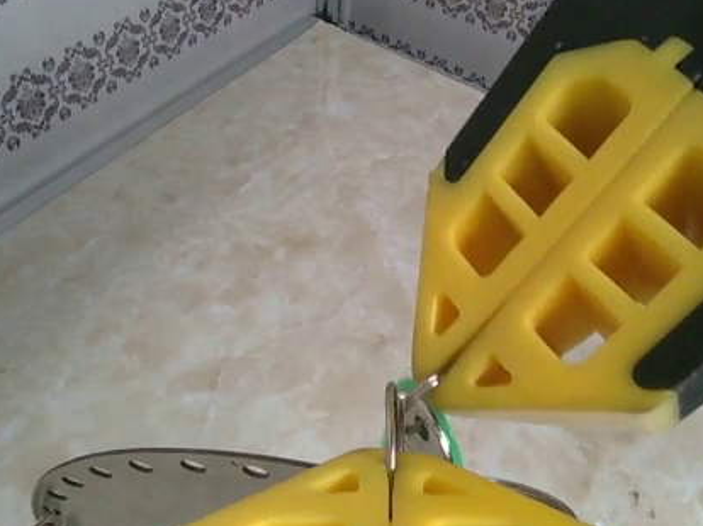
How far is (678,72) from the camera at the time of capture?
0.084m

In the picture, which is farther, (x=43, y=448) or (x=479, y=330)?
(x=43, y=448)

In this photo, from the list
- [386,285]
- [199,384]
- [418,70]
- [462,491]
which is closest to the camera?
[462,491]

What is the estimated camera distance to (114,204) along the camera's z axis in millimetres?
656

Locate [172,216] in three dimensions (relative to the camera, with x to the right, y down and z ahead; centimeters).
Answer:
(-17.1, -4.5, 65.0)

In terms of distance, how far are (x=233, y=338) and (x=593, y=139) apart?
0.491 m

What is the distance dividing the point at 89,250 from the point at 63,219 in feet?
0.159

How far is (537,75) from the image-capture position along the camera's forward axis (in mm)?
99

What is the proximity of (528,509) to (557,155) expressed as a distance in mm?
50

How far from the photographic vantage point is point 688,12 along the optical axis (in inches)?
3.40

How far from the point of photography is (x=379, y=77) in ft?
2.705

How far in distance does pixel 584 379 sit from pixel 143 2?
70.8cm

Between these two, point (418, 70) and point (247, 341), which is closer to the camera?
point (247, 341)

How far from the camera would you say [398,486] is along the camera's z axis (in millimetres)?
81

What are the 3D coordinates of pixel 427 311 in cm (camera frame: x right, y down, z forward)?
(1.2, 0.8, 11.0)

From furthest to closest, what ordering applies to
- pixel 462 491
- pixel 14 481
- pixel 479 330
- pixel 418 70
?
pixel 418 70 → pixel 14 481 → pixel 479 330 → pixel 462 491

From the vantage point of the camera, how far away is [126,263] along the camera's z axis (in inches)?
23.98

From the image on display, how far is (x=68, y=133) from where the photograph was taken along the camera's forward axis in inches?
27.07

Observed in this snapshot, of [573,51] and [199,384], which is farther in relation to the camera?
[199,384]

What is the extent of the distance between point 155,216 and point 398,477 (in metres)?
0.602

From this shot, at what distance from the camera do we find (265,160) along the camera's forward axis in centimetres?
71.2

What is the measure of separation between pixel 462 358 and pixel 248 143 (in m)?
0.650

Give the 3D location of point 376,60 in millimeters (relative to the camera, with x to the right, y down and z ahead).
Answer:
(32, -261, 850)
